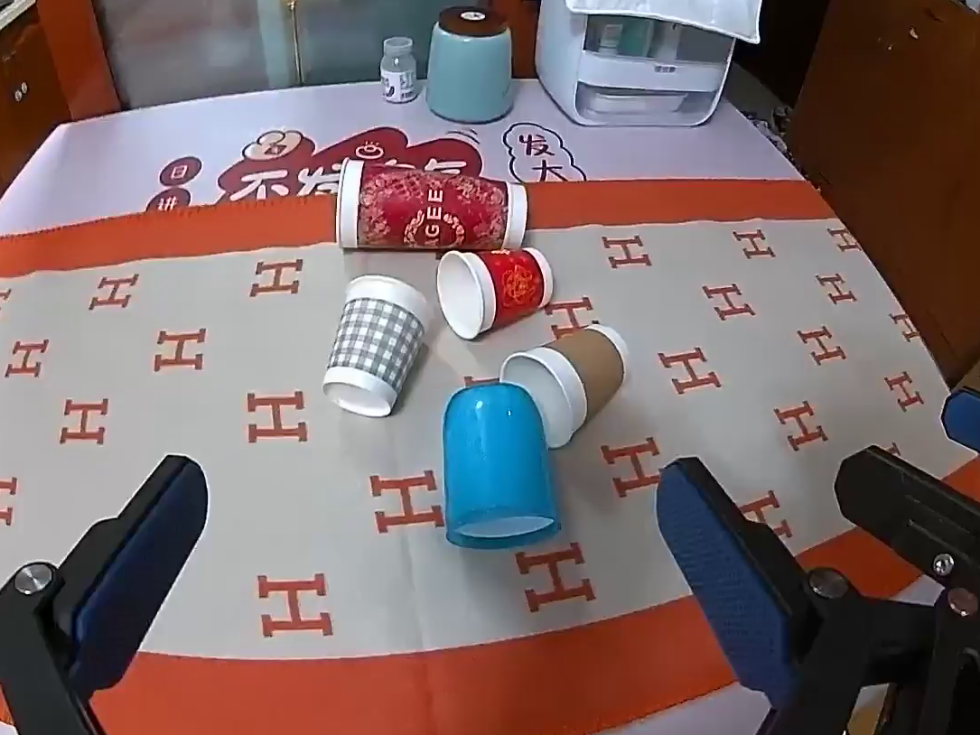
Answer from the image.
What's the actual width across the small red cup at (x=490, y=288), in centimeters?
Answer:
6.0
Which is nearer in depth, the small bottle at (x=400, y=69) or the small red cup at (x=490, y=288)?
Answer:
small red cup
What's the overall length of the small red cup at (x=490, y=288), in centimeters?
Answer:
9.5
